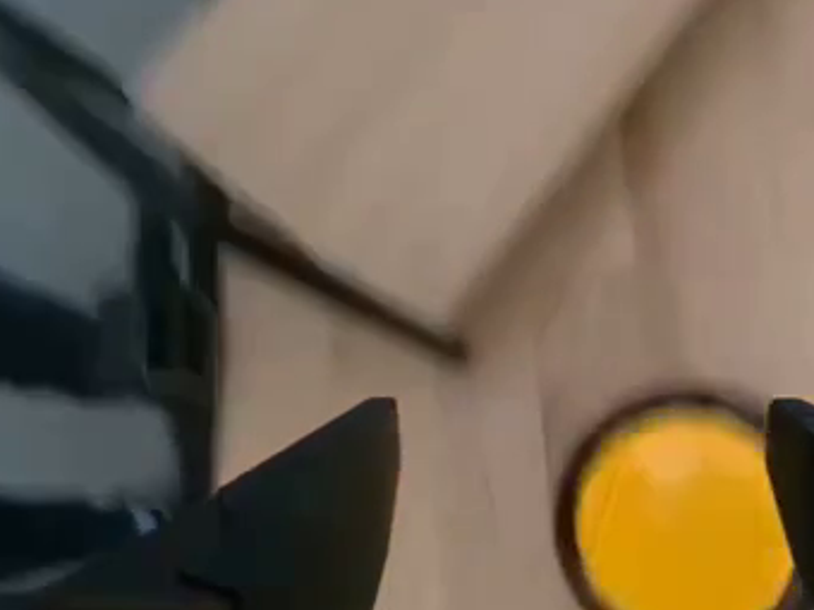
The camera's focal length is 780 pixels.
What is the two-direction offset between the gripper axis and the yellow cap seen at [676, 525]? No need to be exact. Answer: right: 1 in; down: 2 in
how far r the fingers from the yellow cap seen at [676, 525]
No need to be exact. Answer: ~3 in
